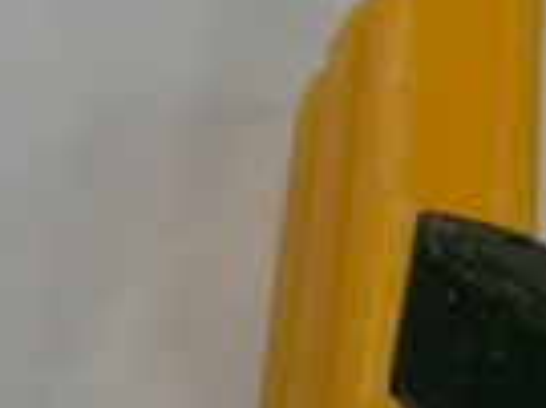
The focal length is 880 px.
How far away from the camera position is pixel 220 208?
22.3 cm

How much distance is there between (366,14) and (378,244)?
0.194 feet

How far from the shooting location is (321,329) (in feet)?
0.549

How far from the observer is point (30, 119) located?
220 millimetres

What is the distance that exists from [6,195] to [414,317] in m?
0.132

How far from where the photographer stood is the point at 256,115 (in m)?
0.236

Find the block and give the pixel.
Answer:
(402, 244)

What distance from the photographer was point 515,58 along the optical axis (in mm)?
175

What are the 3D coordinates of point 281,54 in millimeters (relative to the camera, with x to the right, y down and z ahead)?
(1, -39, 244)

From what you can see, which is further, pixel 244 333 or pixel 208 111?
pixel 208 111

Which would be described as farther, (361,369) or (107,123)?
(107,123)

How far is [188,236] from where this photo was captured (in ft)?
0.716

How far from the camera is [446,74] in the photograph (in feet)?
0.558

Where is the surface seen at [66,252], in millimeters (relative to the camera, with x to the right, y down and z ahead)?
(-50, 11, 209)

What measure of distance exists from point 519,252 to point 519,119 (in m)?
0.071

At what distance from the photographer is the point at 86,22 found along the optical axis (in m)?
0.235

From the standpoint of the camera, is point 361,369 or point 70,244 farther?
point 70,244

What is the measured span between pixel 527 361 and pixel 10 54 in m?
0.173
